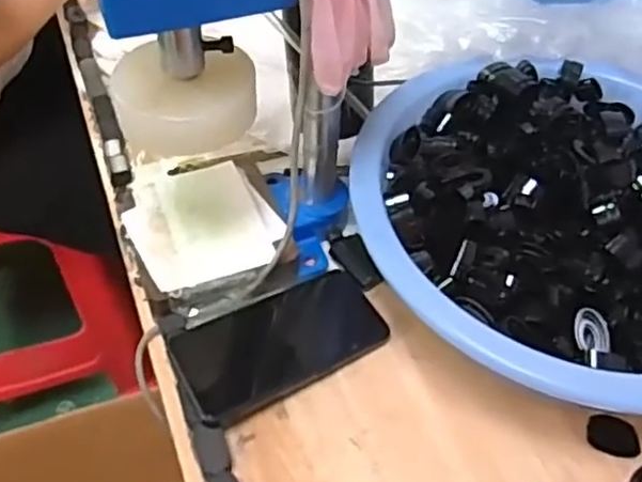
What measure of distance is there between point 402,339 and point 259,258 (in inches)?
5.19

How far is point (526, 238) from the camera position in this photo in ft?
1.814

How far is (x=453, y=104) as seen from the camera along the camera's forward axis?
1.936ft

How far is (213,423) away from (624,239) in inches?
12.89

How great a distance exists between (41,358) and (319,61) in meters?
0.918

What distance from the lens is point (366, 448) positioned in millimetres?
512

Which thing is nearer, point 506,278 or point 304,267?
point 506,278

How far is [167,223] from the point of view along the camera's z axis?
58.7cm

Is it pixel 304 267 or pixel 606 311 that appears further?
pixel 304 267

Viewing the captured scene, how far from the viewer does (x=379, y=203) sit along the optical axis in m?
0.504

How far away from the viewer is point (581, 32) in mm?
620

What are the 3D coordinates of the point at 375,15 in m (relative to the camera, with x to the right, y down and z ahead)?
(0.034, -0.142, 0.412)

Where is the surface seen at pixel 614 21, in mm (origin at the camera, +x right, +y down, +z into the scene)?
(272, -203, 611)

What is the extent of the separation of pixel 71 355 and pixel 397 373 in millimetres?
778

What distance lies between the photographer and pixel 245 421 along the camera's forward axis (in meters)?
0.523

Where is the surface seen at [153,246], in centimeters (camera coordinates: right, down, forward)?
(-13.8, 0.2, 57.1)

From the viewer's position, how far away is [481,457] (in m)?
0.510

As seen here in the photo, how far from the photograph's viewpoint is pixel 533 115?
23.20 inches

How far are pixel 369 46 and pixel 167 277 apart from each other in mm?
247

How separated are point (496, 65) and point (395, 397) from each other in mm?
305
